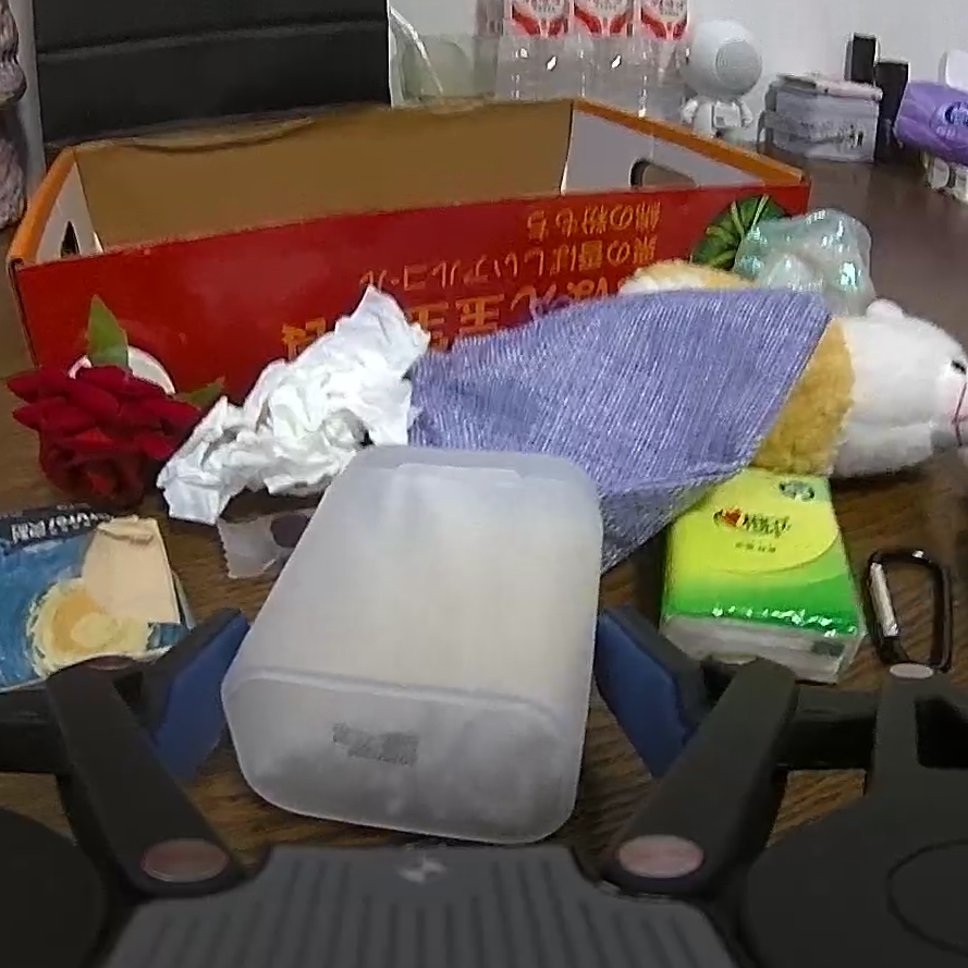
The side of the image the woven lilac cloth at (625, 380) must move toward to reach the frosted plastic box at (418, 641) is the left.
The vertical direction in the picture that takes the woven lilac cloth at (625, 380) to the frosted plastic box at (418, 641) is down.
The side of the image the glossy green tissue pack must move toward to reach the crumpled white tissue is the left.
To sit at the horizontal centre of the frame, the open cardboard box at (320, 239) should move right.
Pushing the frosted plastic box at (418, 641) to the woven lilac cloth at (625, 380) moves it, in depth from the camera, farther
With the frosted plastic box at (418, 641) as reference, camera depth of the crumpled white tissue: farther.
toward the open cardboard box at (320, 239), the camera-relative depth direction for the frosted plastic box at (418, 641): farther
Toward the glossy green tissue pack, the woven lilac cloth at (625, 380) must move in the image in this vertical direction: down.
